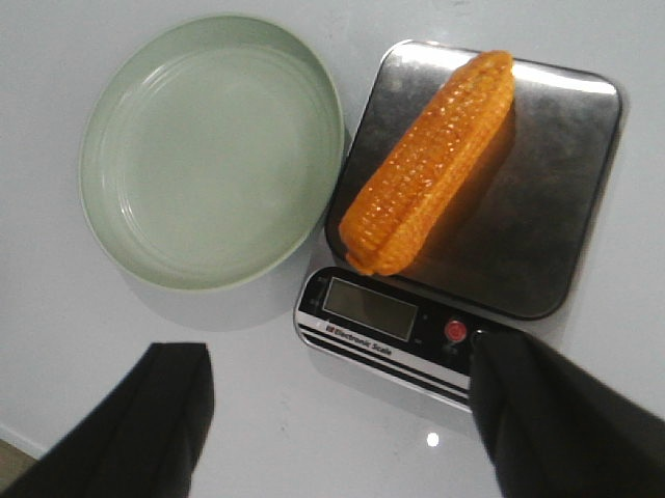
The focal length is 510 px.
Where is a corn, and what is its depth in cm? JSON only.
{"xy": [393, 213], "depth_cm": 25.3}
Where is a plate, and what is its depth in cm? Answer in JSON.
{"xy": [211, 153], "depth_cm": 36.4}
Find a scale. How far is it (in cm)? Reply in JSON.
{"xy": [502, 254], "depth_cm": 27.4}
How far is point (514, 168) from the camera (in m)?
0.28
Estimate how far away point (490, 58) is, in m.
0.26
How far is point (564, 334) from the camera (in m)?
0.29
